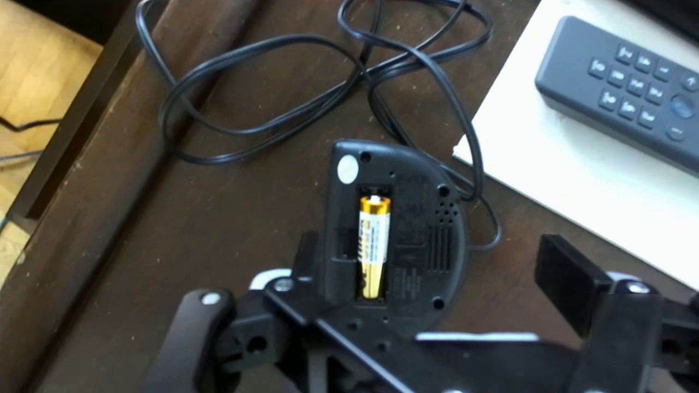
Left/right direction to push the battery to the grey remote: right.
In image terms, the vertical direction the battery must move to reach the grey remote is up.
